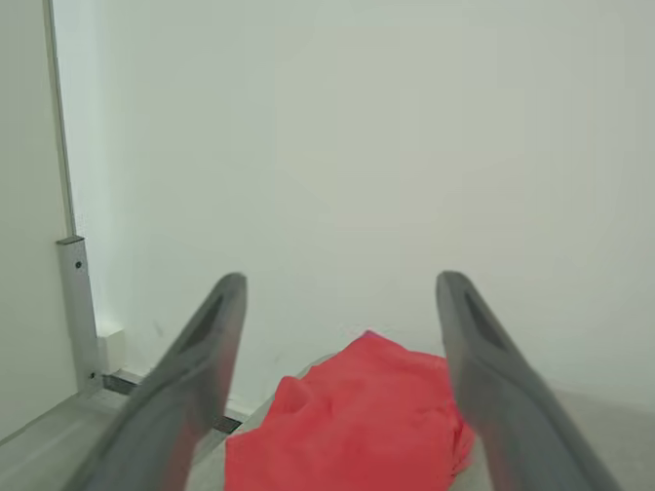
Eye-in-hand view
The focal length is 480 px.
1. how far away is the metal post near 75,312 from the camera in this shot
815 millimeters
2. If you stretched a string from the garment near 346,466 straight to the metal post near 75,312, how long would it be?
685 millimeters
3. At what distance from the camera does the garment near 346,466 appear?
299 millimeters
4. Which of the point at 243,454 and the point at 240,132 is at the greater distance from the camera?
the point at 240,132
5. does the point at 434,95 exceed 300 millimeters in distance from the camera
Answer yes or no.
yes
6. Are the camera and the point at 345,17 separated by more than 400 millimeters? Answer yes or no.
yes
